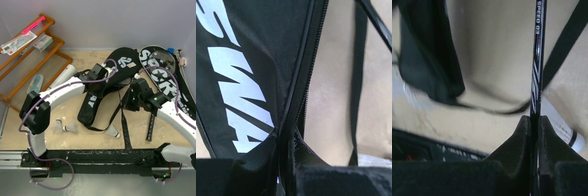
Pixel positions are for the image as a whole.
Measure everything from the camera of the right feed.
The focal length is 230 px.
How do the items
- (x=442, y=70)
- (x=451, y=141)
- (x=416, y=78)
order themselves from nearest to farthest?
(x=442, y=70)
(x=416, y=78)
(x=451, y=141)

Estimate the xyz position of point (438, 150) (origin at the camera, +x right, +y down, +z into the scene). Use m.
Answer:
(-0.098, 0.102, 0.484)

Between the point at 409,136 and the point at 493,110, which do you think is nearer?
the point at 493,110

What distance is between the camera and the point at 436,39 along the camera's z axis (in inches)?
9.97

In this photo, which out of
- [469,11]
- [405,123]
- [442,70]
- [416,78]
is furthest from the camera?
[405,123]

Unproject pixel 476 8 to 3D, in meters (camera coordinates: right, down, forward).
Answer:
(-0.016, -0.115, 0.306)

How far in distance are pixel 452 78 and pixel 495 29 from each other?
0.083 meters

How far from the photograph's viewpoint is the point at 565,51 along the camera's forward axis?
254mm

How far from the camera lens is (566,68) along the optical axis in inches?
10.28

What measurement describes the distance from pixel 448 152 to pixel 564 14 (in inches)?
13.24

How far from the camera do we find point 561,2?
237 millimetres

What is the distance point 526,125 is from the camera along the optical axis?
0.405 feet

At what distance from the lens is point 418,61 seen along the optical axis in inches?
10.60

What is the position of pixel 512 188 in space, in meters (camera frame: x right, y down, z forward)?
(0.005, 0.018, 0.047)

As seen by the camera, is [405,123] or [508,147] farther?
[405,123]

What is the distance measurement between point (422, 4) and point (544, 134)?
183mm

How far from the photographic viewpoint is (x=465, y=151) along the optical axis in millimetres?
440

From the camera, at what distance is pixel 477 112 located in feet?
1.254

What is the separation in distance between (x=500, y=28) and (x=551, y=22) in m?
0.070

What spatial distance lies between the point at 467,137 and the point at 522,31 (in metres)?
0.221

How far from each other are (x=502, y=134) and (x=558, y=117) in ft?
0.384

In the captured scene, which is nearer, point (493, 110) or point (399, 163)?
point (399, 163)

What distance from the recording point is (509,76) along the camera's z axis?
316 mm
